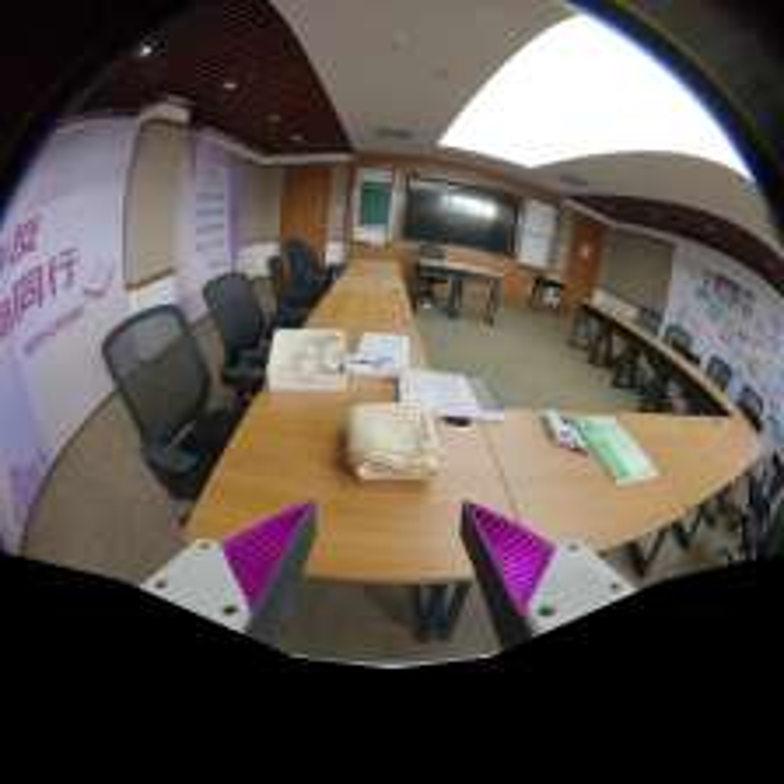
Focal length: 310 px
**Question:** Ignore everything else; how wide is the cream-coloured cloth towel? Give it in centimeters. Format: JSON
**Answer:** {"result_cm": 17.3}

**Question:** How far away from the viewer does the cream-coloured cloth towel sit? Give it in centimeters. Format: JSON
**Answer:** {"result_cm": 60.0}

